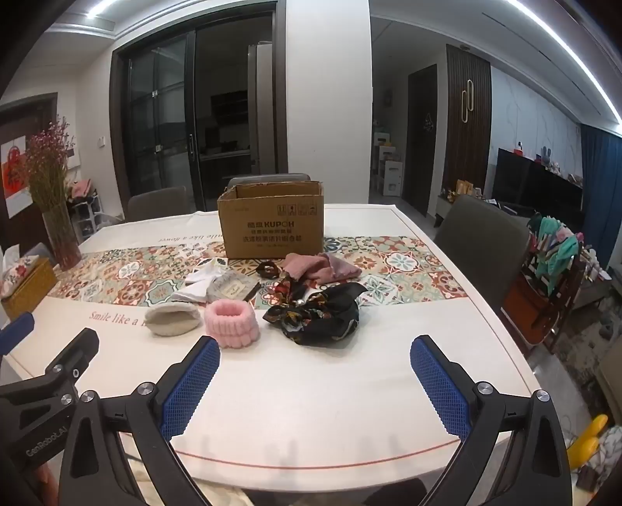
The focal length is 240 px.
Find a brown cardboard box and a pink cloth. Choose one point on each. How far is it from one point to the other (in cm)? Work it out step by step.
Brown cardboard box: pixel (266, 220), depth ≈ 50.5 cm
Pink cloth: pixel (322, 267), depth ≈ 48.8 cm
Offset across the image ≈ 15.8 cm
Depth offset = 50.5 - 48.8 = 1.7 cm
Total distance = sqrt(offset across the image^2 + depth offset^2) = sqrt(15.8^2 + 1.7^2) = 15.9 cm
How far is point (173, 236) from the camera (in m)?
0.709
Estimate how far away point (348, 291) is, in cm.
36.8
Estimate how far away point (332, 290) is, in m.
0.379
